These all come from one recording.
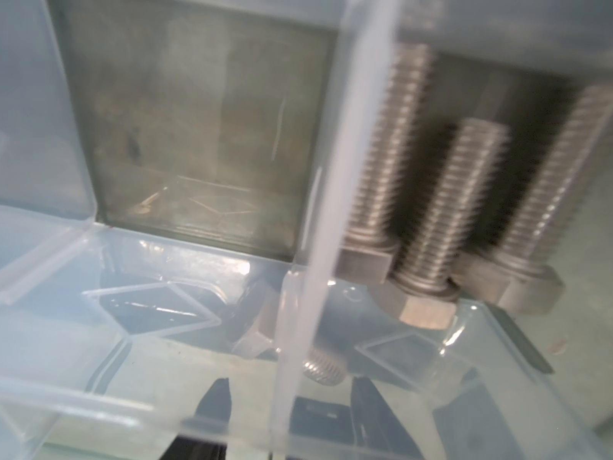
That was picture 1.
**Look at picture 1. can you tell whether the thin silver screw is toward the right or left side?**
right

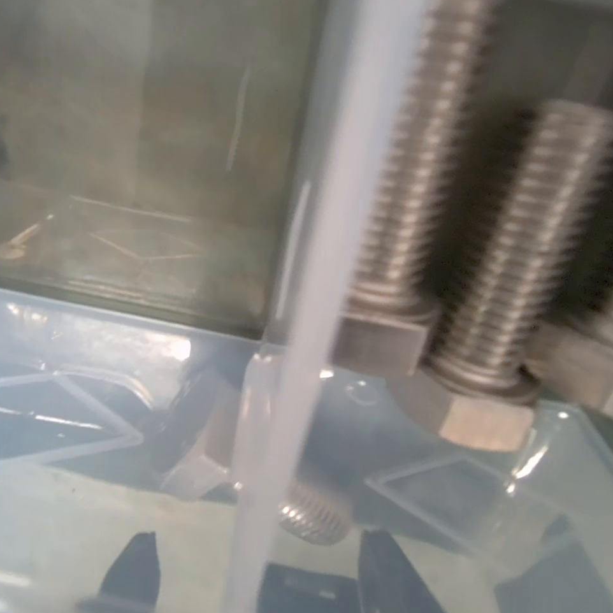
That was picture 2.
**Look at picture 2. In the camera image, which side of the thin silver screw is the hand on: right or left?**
left

